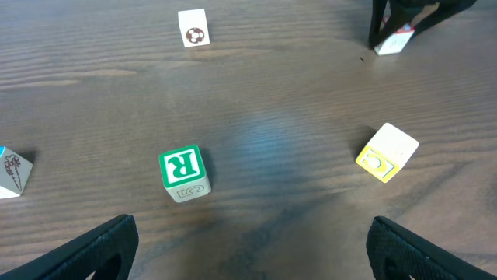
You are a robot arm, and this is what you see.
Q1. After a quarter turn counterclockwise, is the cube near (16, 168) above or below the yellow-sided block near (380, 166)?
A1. below

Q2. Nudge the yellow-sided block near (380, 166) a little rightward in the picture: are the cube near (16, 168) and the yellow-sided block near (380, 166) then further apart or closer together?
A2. further apart

